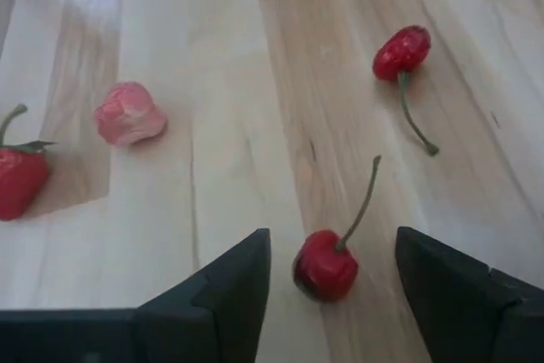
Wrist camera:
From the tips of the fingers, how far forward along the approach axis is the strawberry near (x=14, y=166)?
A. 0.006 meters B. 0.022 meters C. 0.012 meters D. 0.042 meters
D. 0.042 meters
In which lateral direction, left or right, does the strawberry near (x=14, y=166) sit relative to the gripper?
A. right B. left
B. left
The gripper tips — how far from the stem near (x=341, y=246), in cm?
0.4 centimeters
